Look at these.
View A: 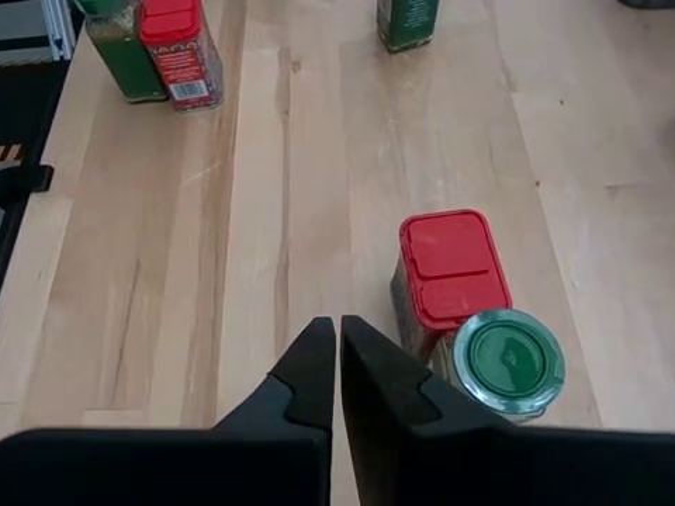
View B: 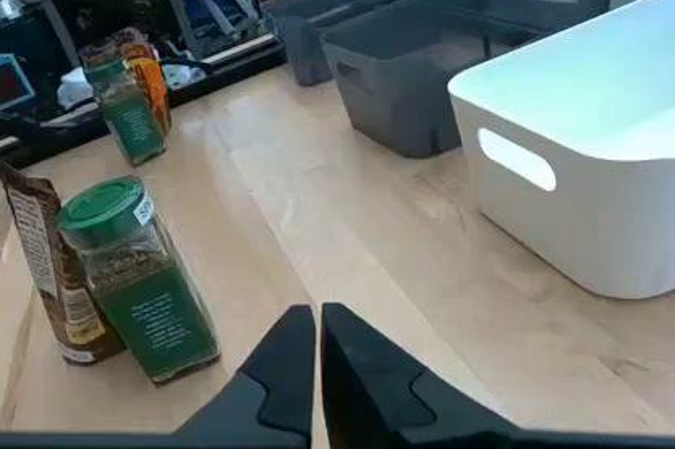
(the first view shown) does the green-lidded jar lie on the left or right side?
right
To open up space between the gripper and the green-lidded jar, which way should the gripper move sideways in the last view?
right
